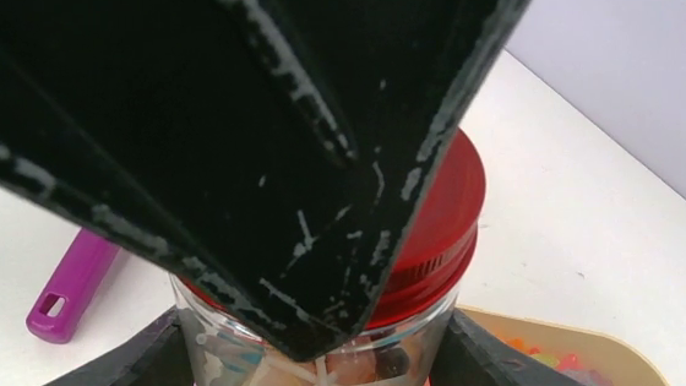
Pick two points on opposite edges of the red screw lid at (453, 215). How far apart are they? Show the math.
True size: about 3.3 cm
Endpoints: (406, 318), (479, 160)
Apparent size = sqrt((479 - 406)^2 + (318 - 160)^2) = 174 px
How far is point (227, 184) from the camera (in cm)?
5.9
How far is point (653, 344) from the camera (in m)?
0.37
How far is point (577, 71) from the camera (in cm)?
56.8
